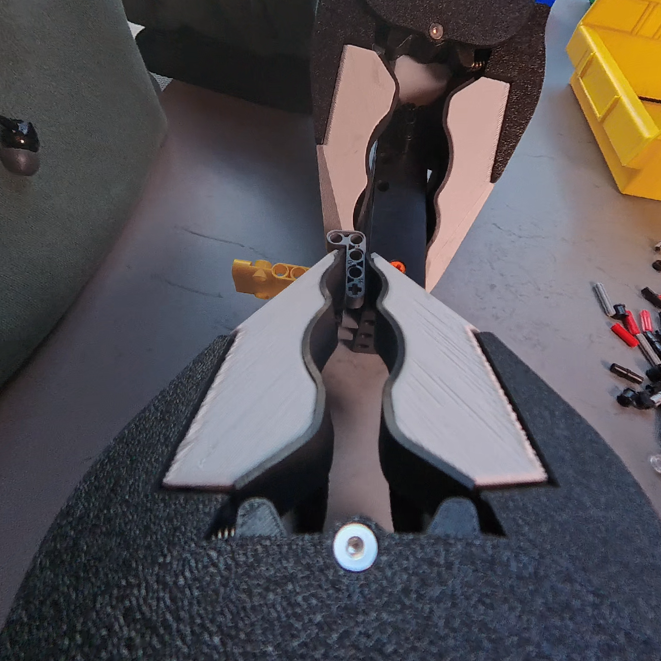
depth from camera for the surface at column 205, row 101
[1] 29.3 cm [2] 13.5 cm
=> 1
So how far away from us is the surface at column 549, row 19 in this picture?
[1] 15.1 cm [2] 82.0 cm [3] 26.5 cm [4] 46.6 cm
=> 4
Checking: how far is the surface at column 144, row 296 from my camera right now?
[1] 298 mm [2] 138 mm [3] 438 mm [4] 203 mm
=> 4
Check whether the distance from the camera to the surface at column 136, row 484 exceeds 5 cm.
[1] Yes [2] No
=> 1
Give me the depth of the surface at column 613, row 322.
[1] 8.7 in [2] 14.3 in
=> 1
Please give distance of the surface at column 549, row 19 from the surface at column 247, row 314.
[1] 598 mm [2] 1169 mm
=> 1
